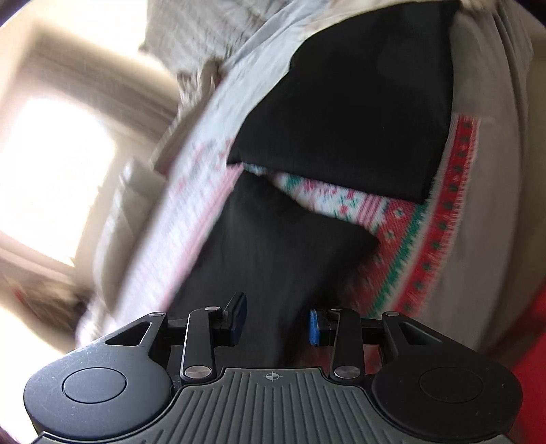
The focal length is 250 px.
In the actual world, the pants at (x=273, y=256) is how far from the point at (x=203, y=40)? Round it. 118 cm
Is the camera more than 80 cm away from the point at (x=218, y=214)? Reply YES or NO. NO
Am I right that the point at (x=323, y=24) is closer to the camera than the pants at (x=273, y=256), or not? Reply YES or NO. NO
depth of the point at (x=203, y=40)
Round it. 87 cm
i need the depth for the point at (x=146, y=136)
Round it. 227 cm
